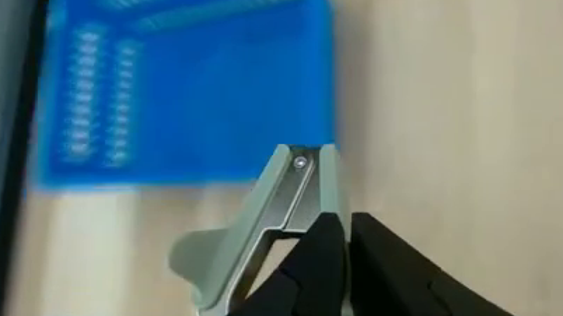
Ranking the metal staple remover at pixel (269, 213) and point (185, 59) by depth, the farther comes out as point (185, 59).
Comparing point (485, 67) and point (283, 85), the smaller distance from the camera belongs to point (485, 67).
Measured point to point, the metal staple remover at pixel (269, 213) and point (185, 59) are 7 inches apart.
Of the two, point (255, 217) and point (69, 309), the one nearest the camera is point (255, 217).
Seen from the camera, point (98, 140) lies at a depth of 10 inches.
From the viewpoint of this photo, point (338, 196) is 5 inches away.
